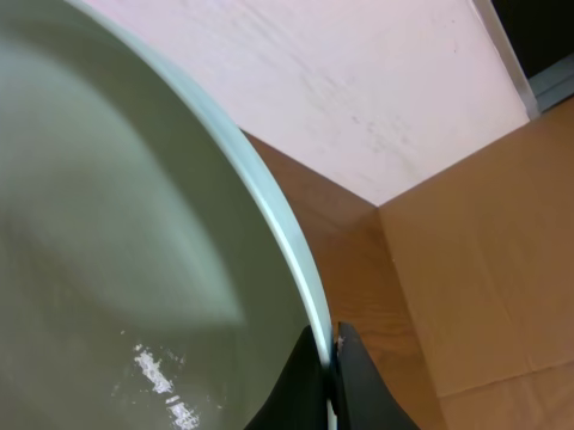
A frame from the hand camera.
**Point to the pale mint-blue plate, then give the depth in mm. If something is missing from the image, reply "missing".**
column 81, row 239, 130 millimetres

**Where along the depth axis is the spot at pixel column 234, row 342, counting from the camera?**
123 millimetres

